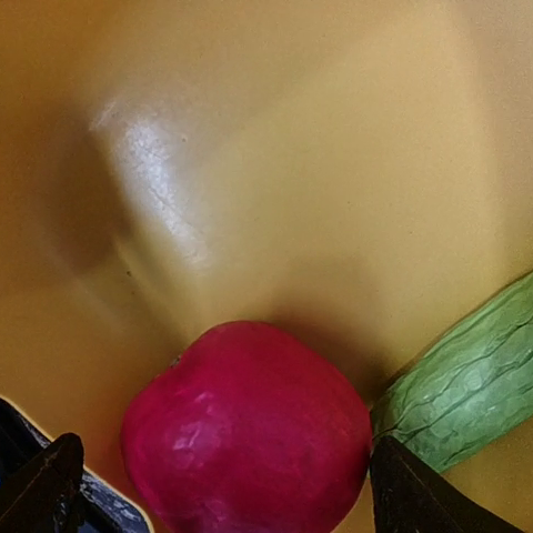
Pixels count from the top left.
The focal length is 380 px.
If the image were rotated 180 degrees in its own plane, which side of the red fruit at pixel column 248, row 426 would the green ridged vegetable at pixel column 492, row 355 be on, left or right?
left

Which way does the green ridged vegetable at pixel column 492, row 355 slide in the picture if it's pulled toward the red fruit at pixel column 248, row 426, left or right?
left

